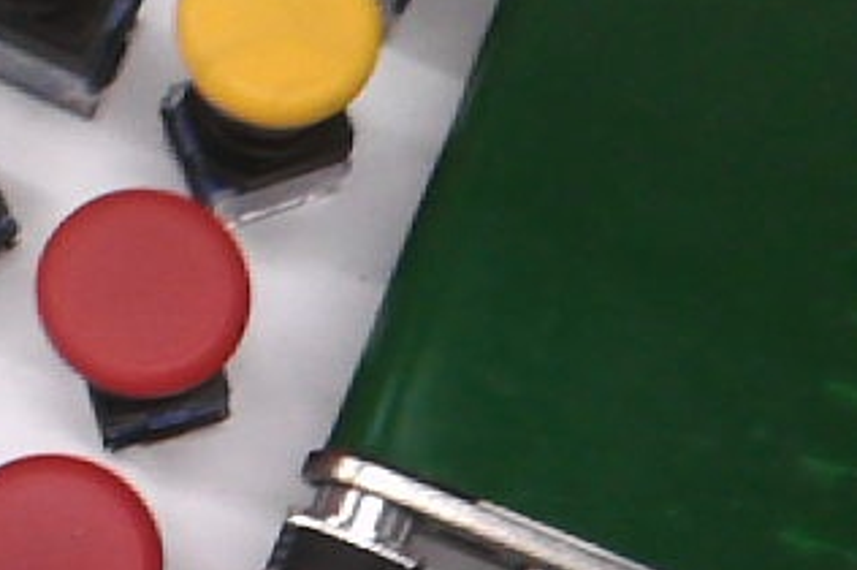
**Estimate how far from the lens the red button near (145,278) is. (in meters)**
It's about 0.234 meters away.

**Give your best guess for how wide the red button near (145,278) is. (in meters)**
That'd be about 0.037 meters.

